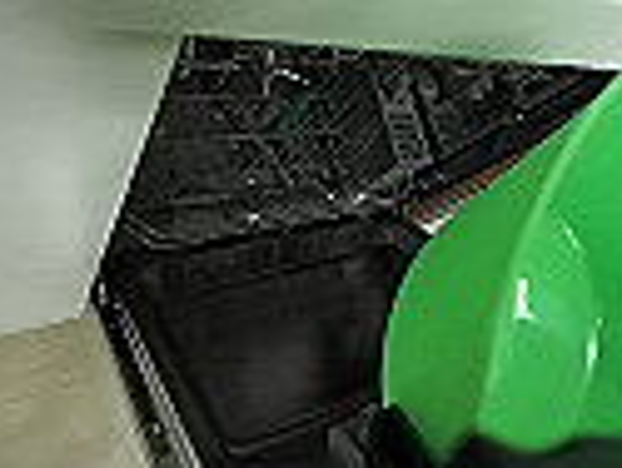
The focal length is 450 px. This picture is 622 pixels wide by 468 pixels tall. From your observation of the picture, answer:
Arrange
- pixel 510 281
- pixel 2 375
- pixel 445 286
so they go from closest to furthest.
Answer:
pixel 510 281 < pixel 445 286 < pixel 2 375

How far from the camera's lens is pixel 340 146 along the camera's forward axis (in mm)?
832

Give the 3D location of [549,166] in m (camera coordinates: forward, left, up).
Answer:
(0.106, -0.057, 0.016)

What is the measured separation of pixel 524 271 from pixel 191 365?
1.380 ft

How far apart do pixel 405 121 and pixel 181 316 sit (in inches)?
18.01

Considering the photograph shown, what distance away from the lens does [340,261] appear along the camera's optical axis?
743 millimetres

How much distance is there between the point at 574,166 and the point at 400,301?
9.1 cm

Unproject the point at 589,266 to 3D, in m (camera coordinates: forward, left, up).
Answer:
(0.193, -0.122, -0.014)

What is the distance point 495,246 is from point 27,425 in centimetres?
86.5

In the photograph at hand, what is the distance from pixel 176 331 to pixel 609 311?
473 millimetres

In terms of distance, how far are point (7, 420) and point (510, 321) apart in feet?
2.72

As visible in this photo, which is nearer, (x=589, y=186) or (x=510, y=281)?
(x=510, y=281)

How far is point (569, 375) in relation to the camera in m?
0.19

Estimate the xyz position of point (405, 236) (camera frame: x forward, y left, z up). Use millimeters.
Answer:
(821, -174, -5)

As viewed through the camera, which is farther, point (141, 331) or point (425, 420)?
point (141, 331)

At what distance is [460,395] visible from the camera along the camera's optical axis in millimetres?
105

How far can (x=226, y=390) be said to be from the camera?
492 mm

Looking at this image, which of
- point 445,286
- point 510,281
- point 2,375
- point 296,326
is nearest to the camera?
point 510,281

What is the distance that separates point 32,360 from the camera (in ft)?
2.53

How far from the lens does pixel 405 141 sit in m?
0.73

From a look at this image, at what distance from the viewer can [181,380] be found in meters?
0.49

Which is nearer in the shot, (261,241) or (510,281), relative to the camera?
(510,281)

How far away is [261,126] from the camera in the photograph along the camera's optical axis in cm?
81.2
